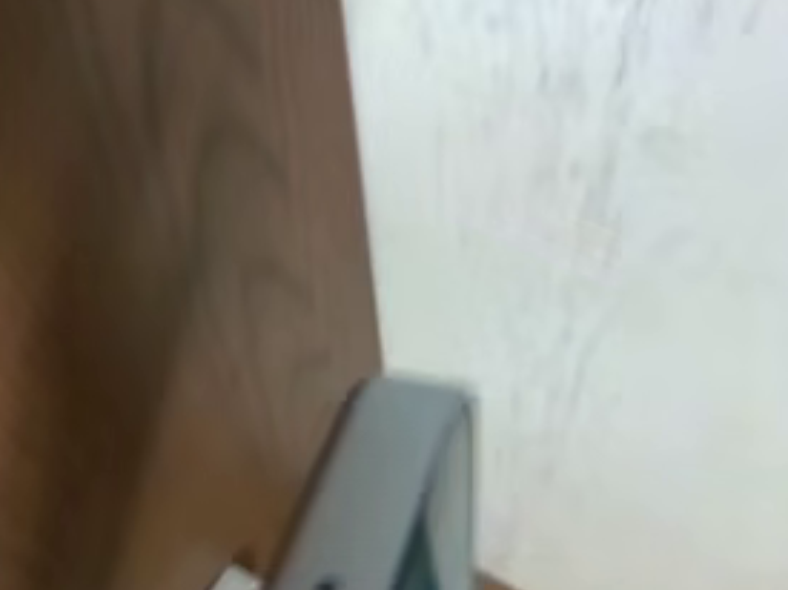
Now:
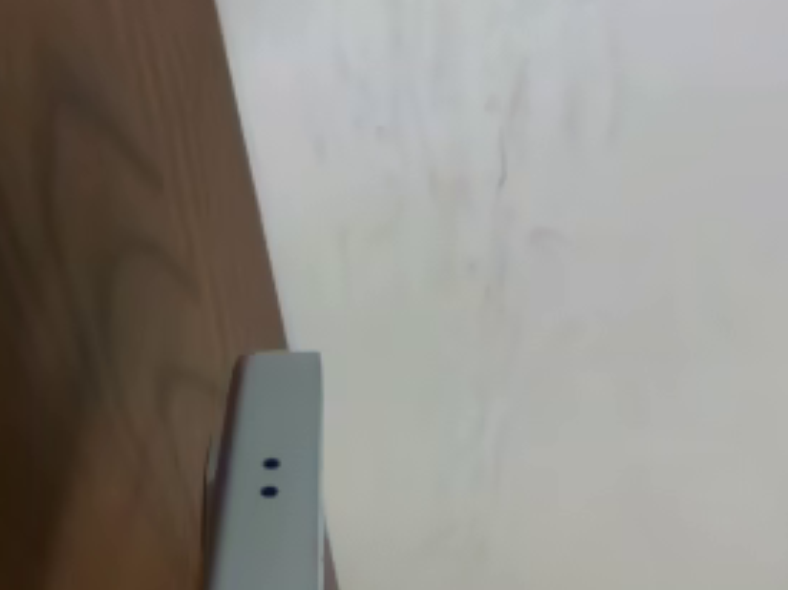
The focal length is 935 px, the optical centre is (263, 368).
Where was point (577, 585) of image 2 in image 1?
[646, 506]
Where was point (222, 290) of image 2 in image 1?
[311, 184]
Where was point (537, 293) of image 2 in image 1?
[642, 199]
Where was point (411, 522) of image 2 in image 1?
[479, 434]
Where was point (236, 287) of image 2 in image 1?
[325, 182]
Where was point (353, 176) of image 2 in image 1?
[458, 67]
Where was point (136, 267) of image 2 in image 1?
[230, 154]
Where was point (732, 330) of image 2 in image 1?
out of view
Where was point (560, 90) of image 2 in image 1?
out of view
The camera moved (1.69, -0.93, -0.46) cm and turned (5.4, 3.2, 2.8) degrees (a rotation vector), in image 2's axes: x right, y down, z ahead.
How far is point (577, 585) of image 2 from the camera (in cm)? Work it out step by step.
In image 1: (646, 506)
Lens distortion: small
Corrected for the turn = (646, 506) rotated by (-5.4, -3.2, -2.8) degrees = (601, 576)
Parallax in x = 601 − 577 = 24 px
Pixels from centre = 601 − 263 = 338 px
Depth = (focal length × move right − pixels from centre × move ahead) ÷ parallax = (935 × 1.69 − 338 × (-0.46)) ÷ 24 = (1580.15 − (-155.48)) ÷ 24 = 1735.63 ÷ 24 = 72.3 cm
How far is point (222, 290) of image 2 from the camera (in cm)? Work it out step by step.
In image 1: (311, 184)
Lens distortion: small
Corrected for the turn = (311, 184) rotated by (-5.4, -3.2, -2.8) degrees = (252, 273)
Parallax in x = 252 − 222 = 30 px
Pixels from centre = 252 − 263 = -11 px
Depth = (focal length × move right − pixels from centre × move ahead) ÷ parallax = (935 × 1.69 − (-11) × (-0.46)) ÷ 30 = (1580.15 − 5.06) ÷ 30 = 1575.09 ÷ 30 = 52.5 cm
